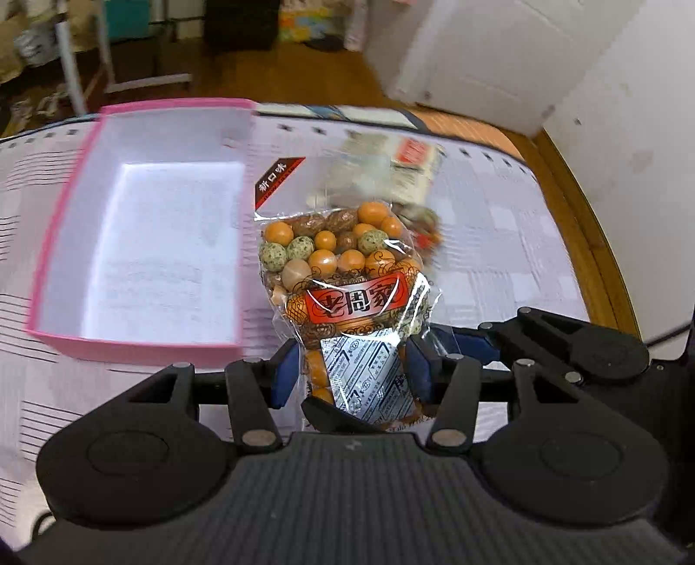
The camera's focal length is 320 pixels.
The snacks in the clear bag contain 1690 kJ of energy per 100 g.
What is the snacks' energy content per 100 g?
The snacks contain 1690 kJ per 100 g.

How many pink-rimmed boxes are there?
There is one pink-rimmed box.

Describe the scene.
A black gripper holds a clear bag of round orange, brown and speckled green snacks above a surface covered with a pale patterned cloth. An open white box with a pink rim sits to the left, and another packet lies behind the bag. Wooden flooring, a white wall and some clutter are in the background.

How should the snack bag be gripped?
Gently, without crushing the contents.

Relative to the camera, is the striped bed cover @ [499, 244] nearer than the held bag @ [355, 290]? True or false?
false

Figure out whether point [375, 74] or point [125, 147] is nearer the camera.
point [125, 147]

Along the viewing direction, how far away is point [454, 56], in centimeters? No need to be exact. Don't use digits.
one hundred eleven centimetres

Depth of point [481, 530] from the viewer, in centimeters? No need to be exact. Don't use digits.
four centimetres

